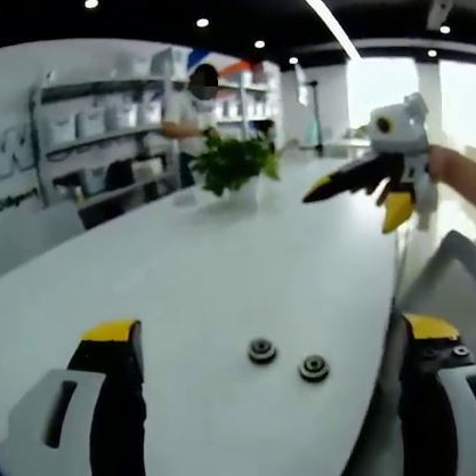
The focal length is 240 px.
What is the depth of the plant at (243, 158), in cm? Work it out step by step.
True size ≈ 30.1 cm
Endpoints: (197, 172), (269, 151)
Apparent size = √((269 - 197)² + (172 - 151)²) = 75 px
Distance from the camera = focal length · true size / apparent size = 240 · 30.1 / 75 = 96.3 cm
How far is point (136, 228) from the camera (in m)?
0.882
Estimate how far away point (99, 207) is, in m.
2.178
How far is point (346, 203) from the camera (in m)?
0.942
